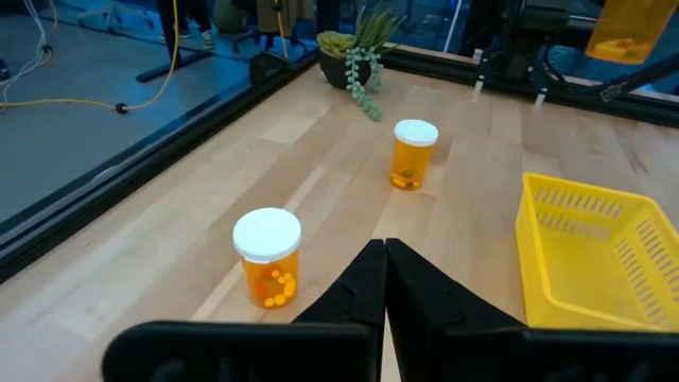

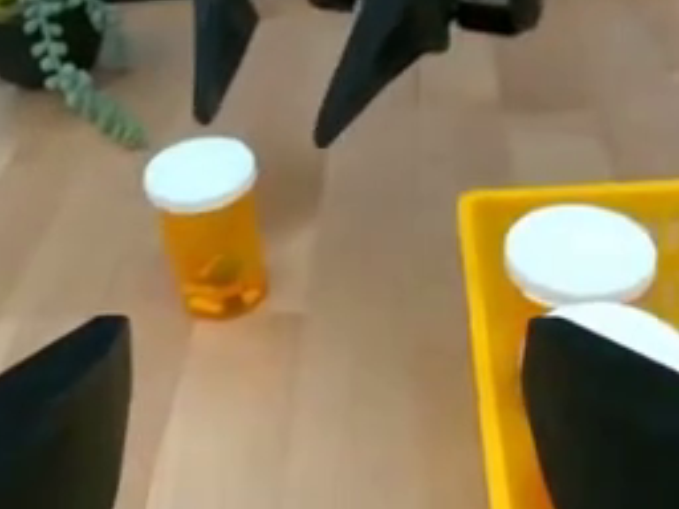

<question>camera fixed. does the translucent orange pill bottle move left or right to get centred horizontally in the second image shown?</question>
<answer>right</answer>
